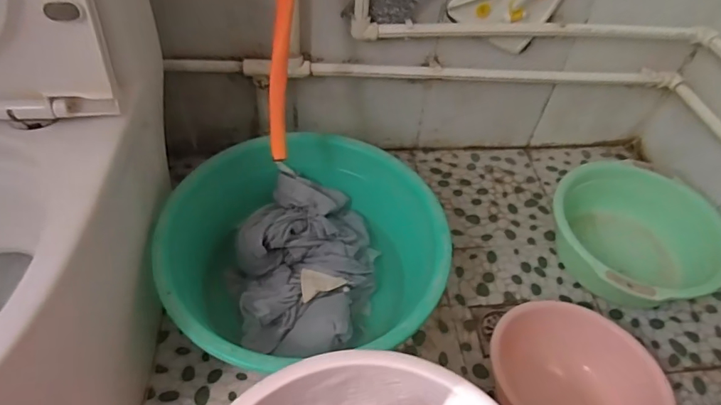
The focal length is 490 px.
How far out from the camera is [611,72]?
3.376 feet

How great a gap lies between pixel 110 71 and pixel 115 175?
0.13m

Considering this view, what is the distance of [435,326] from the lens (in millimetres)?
902

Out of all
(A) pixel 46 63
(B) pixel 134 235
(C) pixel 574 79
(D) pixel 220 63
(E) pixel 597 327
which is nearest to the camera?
(A) pixel 46 63

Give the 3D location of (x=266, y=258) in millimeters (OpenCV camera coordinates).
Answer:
(-163, 99, 865)

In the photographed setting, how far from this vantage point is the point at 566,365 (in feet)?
2.80

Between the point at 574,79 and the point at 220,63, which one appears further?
the point at 574,79

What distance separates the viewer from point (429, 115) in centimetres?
109.9

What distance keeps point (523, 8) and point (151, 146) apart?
678 millimetres

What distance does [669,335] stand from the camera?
916 mm

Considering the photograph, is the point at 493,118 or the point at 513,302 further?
the point at 493,118

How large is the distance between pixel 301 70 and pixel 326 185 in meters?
0.23

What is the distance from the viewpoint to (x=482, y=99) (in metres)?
1.09

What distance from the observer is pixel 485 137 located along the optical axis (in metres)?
1.17

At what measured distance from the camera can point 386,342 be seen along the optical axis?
68.8cm

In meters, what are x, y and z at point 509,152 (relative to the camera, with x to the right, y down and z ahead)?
(0.357, -0.120, 1.186)

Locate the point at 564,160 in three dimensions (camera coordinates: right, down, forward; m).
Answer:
(0.488, -0.099, 1.182)

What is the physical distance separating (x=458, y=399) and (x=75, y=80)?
0.57 metres

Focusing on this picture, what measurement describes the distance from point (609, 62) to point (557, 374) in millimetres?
624

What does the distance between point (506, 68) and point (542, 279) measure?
42.8 cm

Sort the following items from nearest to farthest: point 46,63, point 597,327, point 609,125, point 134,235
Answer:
point 46,63
point 134,235
point 597,327
point 609,125

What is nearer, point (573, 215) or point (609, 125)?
point (573, 215)

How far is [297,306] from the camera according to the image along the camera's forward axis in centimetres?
84.0
